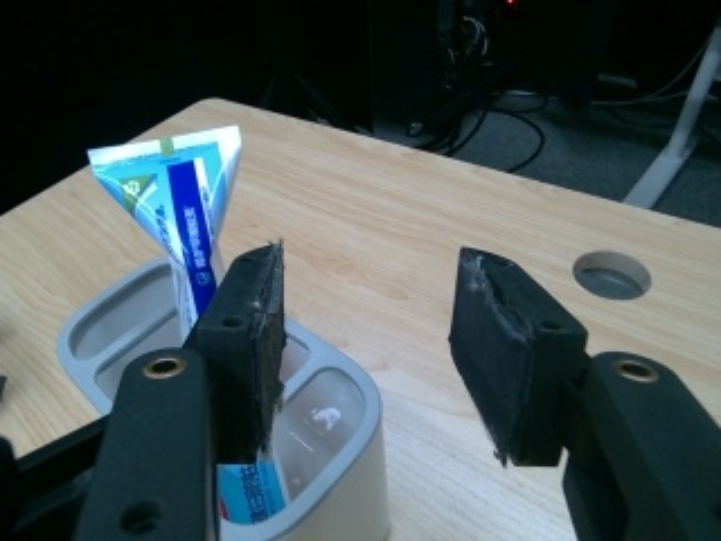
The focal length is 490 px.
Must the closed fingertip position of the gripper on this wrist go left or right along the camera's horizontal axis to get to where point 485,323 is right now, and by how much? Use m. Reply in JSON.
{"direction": "right", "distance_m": 0.021}

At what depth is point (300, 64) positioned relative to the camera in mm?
1483

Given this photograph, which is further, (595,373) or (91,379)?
(91,379)

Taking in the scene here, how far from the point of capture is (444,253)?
0.39 meters

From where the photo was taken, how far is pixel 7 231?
1.542 feet

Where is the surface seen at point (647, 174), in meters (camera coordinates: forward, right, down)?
(1.410, 0.799, -0.267)

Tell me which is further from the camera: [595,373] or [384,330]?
[384,330]

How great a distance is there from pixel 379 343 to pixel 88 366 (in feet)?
0.61

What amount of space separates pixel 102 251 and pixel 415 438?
0.33 metres

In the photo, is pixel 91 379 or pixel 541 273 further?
pixel 541 273

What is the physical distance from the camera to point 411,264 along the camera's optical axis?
0.38 m

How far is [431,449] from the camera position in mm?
278

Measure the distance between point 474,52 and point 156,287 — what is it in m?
1.72

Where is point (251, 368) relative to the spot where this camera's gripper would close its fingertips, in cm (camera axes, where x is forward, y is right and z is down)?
(-3.9, -1.8, 0.8)

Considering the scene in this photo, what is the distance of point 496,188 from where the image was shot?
0.44m

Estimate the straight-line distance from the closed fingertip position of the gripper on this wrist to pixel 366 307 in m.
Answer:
0.24

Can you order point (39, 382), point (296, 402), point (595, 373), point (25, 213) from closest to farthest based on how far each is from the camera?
point (595, 373) < point (296, 402) < point (39, 382) < point (25, 213)

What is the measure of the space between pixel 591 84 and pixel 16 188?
141.6cm

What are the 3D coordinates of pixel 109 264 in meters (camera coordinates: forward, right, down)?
(0.419, -0.222, -0.005)

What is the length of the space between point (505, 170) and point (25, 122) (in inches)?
49.64

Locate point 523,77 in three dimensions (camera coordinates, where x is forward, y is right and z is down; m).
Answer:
(1.858, 0.606, -0.718)

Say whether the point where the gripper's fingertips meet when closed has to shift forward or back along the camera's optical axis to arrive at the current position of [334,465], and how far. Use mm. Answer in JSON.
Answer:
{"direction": "forward", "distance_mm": 45}

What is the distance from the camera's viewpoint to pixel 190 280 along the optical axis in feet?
0.58

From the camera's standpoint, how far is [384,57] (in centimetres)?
128.6

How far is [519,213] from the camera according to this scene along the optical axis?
413 mm

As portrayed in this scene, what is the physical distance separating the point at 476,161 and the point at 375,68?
48.5 centimetres

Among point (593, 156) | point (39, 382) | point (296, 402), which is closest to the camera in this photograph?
point (296, 402)
